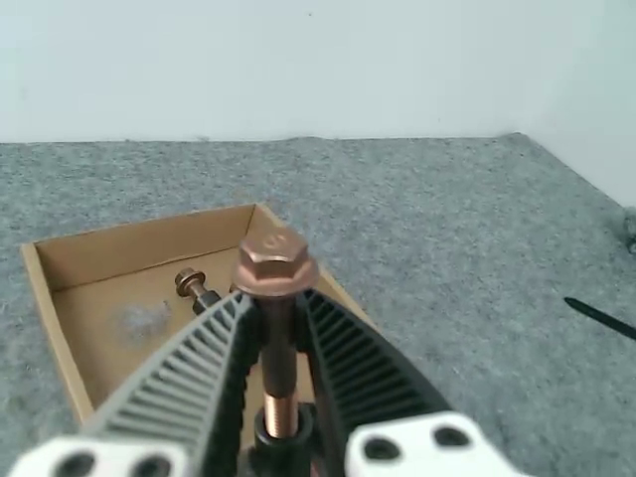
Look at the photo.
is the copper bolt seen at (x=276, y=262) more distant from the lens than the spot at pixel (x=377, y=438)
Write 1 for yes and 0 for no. 1
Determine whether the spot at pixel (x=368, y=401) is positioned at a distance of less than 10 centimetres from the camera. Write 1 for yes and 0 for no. 1
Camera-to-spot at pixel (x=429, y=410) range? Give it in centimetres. about 8.2 centimetres
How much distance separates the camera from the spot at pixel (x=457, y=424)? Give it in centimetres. about 7.4 centimetres
